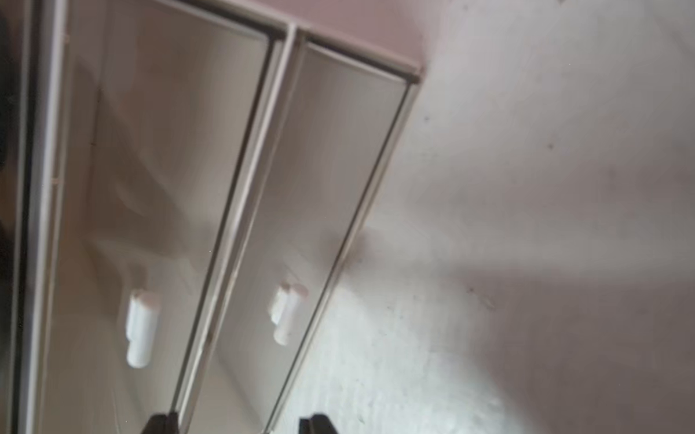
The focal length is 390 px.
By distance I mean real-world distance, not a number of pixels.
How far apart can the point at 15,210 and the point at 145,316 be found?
3.9 centimetres

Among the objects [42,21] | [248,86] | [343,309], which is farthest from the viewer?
[343,309]

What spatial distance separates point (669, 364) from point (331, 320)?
0.088 m

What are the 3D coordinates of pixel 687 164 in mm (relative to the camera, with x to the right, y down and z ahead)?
(60, -9, 90)

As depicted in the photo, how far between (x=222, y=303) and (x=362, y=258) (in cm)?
5.1

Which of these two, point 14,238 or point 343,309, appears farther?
point 343,309

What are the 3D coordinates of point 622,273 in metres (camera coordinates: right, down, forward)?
(0.053, 0.011, 0.096)

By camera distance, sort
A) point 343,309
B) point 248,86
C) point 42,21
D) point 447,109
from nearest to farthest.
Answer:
1. point 42,21
2. point 248,86
3. point 447,109
4. point 343,309

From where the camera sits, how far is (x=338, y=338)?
147mm

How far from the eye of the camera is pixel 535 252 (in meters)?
0.106

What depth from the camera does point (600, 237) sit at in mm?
98

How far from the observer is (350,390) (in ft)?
0.471

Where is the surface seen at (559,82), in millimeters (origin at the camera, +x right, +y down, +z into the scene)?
(45, -28, 103)

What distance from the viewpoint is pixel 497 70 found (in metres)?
0.111

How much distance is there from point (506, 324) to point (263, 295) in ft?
0.215

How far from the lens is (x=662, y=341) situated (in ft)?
0.304

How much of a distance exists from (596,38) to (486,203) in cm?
3.9

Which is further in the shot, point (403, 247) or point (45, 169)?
point (403, 247)

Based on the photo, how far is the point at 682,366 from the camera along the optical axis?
0.298ft

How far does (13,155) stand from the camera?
0.061 meters

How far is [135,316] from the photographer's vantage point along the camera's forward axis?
90 millimetres

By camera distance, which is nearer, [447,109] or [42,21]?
[42,21]

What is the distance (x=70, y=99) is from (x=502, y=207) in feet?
0.335
